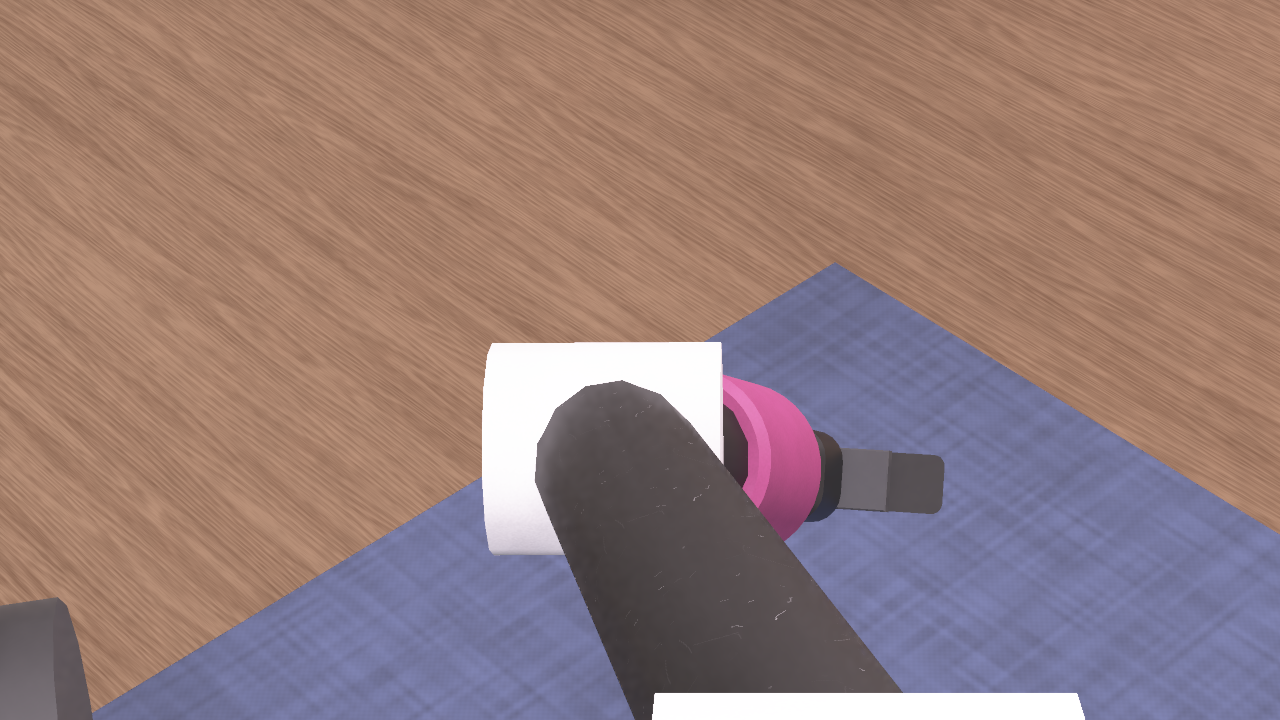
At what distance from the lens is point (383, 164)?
2.90 m

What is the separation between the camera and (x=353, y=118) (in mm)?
2970

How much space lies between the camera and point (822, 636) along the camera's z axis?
18.50 inches

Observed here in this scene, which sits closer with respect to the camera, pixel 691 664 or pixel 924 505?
pixel 691 664

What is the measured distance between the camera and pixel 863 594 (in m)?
1.07

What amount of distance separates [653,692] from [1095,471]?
66.2 centimetres

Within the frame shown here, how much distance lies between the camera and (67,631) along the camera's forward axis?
33.51 inches

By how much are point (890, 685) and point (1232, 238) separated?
2.37m

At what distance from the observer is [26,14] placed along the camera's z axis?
316.1cm

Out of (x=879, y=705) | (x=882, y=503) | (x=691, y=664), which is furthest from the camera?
(x=882, y=503)

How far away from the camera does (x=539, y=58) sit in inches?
120.11

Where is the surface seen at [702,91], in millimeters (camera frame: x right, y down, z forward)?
(70, -301, 2988)

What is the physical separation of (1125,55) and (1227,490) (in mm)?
728

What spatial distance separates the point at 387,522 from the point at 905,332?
1323mm

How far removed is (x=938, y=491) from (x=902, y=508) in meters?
0.01

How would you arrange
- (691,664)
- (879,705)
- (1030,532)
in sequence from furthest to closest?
1. (1030,532)
2. (691,664)
3. (879,705)

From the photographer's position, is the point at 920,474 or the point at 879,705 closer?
the point at 879,705

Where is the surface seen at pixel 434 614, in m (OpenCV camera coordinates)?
(-0.082, 0.102, 1.069)

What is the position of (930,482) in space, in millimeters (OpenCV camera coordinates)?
(98, 41, 901)

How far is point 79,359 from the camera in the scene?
265.9cm

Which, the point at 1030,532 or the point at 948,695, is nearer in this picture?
the point at 948,695

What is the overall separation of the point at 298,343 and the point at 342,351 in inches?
1.88

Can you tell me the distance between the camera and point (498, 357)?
735mm
